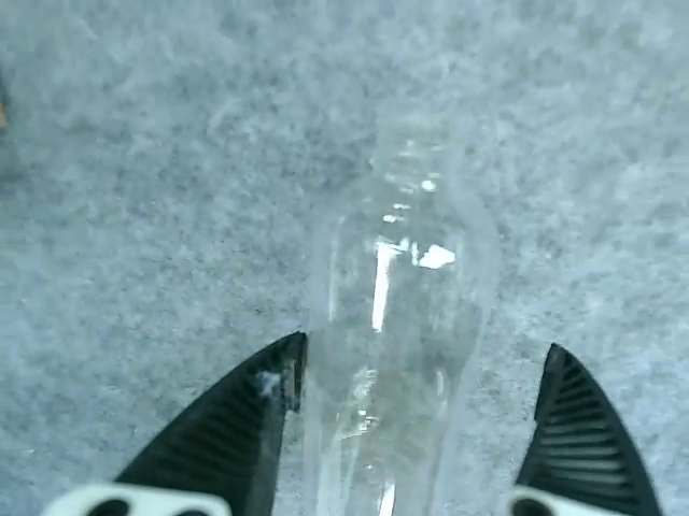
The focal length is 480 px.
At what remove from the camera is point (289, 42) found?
0.11 meters

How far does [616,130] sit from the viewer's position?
11.3 centimetres

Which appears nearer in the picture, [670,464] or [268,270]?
[268,270]

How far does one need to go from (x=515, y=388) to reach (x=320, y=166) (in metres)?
0.09

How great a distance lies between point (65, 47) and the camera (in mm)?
113

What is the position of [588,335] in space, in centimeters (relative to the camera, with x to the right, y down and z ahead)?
(6.6, 2.2, 14.0)

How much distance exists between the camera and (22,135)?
12.4 cm

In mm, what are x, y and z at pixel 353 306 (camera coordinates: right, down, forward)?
(-1, 13, 134)

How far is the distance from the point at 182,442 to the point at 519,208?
0.305ft

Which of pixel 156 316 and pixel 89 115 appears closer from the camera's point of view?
pixel 89 115

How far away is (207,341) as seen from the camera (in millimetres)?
150

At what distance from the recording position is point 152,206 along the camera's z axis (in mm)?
130

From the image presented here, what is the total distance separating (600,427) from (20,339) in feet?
0.54

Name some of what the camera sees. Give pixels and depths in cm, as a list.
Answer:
- bottle (398,280): 12.8 cm

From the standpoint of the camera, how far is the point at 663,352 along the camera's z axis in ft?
0.46

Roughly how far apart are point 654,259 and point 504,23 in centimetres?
7.2

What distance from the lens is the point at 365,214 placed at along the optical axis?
0.414 ft

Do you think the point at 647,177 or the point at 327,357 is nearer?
the point at 647,177
